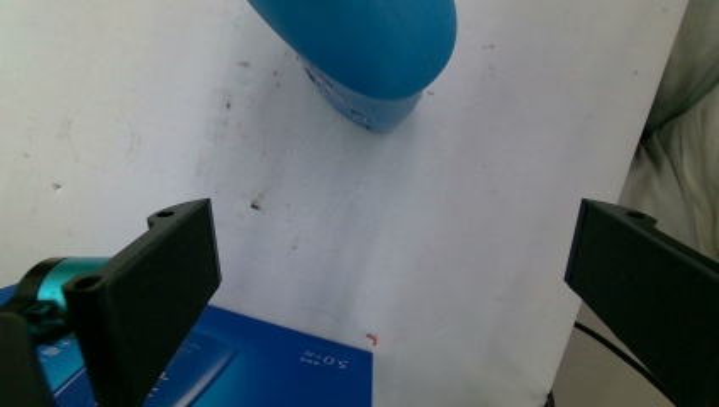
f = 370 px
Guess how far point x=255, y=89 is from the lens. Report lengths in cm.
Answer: 26.7 cm or so.
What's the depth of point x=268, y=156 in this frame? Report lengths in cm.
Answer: Somewhere near 27.2 cm.
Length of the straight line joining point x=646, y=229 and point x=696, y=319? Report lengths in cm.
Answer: About 1.9 cm apart.
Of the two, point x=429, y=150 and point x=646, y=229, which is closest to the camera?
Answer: point x=646, y=229
